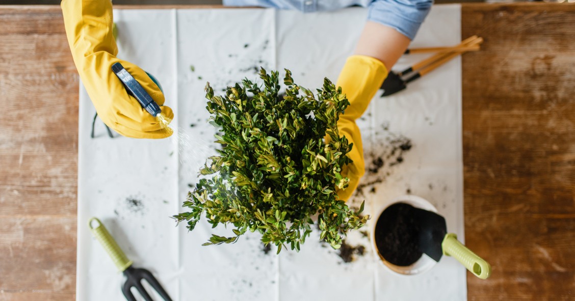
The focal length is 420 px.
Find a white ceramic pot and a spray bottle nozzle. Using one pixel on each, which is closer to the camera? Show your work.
White ceramic pot: at (424, 257), depth ≈ 74.2 cm
Spray bottle nozzle: at (136, 89), depth ≈ 60.1 cm
Depths: 60.1 < 74.2
Closer to the camera: spray bottle nozzle
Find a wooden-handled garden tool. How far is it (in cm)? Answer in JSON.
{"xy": [427, 64], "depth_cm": 81.5}
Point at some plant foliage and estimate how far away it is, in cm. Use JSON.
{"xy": [275, 165], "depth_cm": 51.1}
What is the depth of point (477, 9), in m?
0.82
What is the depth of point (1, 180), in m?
0.80
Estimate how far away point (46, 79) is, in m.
0.80
